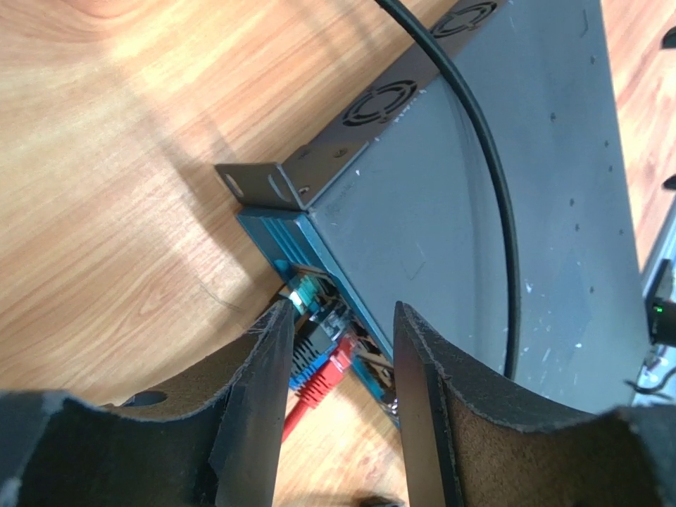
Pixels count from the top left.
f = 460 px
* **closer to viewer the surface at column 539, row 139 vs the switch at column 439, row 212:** The switch at column 439, row 212.
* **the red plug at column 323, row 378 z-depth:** 8.2 inches.
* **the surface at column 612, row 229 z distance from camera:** 14.9 inches.
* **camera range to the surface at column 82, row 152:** 5.9 inches.
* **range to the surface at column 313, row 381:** 8.1 inches.
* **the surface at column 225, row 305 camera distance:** 7.6 inches.
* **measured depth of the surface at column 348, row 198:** 6.8 inches.
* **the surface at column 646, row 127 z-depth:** 21.7 inches.
